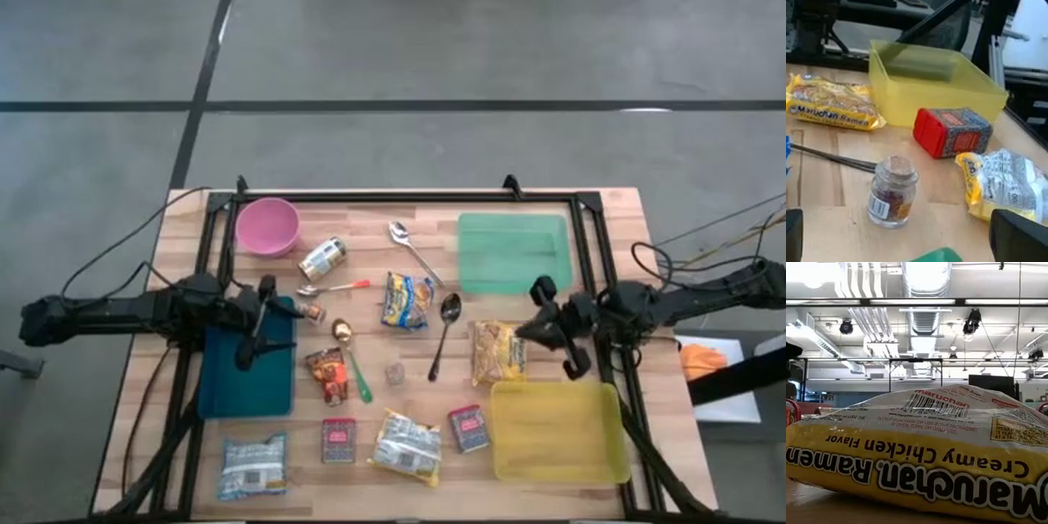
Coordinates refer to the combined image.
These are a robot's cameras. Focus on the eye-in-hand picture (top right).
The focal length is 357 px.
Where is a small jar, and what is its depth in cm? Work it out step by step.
Position in the image: (891, 189)
Edge pixels: (886, 227), (898, 156)
Size in the image = √((898 − 886)² + (227 − 156)²) = 72 px
Real size ≈ 6.6 cm
Depth = focal length × real size / size in the image = 357 × 6.6 / 72 = 32.7 cm
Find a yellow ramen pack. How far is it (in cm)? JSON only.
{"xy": [832, 103], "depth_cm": 47.2}
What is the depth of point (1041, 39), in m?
4.28
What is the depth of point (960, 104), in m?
0.51
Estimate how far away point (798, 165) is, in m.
0.39
